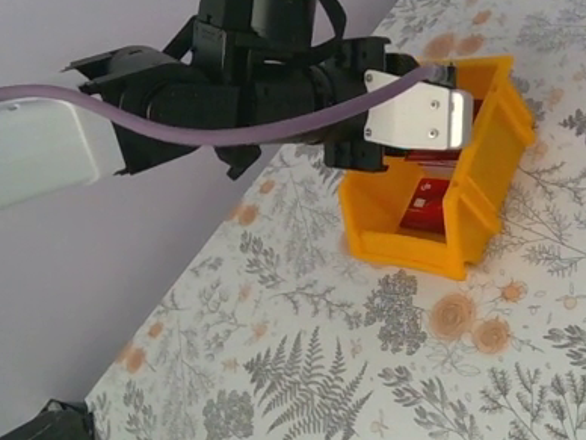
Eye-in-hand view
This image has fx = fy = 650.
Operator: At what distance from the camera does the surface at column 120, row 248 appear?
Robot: 785 mm
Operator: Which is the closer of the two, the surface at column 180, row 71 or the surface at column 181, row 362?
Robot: The surface at column 180, row 71
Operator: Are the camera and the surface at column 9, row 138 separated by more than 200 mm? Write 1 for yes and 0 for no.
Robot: 1
